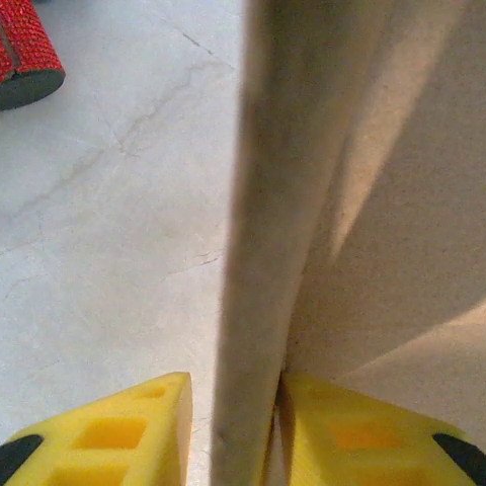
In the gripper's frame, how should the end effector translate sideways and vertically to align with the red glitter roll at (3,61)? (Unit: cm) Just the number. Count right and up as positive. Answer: -8, 7
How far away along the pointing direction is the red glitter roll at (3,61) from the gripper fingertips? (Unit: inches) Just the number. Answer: 4
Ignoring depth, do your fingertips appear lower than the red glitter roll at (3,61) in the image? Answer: yes
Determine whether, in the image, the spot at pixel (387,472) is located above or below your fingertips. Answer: below
